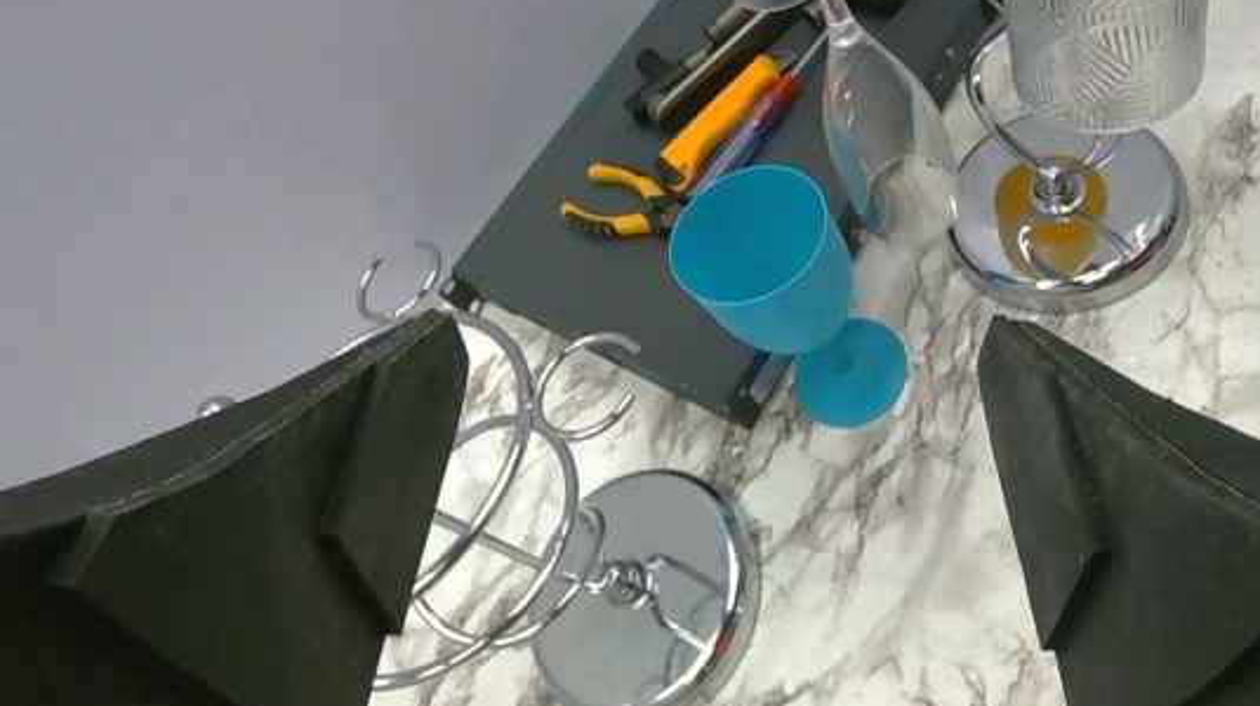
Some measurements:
the on-screen vertical direction for getting the blue cup @ (761, 260) to the screwdriver @ (745, 142) is up
For the dark tray @ (573, 283) versus the screwdriver @ (745, 142) in the camera frame, the vertical direction is down.
